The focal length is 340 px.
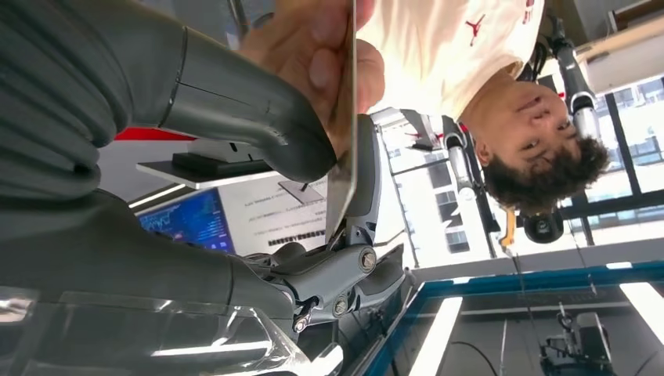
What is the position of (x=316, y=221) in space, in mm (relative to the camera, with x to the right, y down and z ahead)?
(-246, 490, 5648)

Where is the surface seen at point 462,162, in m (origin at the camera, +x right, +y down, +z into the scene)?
(0.688, -0.155, 1.770)

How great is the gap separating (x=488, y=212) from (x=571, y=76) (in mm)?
4240

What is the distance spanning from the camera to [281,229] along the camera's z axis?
594.3 centimetres

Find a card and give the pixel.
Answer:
[343, 149]

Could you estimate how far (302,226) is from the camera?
5760 millimetres

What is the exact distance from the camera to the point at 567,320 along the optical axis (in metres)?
1.668

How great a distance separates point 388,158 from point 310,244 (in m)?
2.070

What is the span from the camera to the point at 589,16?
1884mm

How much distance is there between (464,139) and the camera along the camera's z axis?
1.780 metres

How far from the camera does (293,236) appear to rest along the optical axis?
5866mm

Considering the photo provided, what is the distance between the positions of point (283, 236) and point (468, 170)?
4562mm

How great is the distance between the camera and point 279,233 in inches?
234.84

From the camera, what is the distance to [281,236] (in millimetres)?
5967
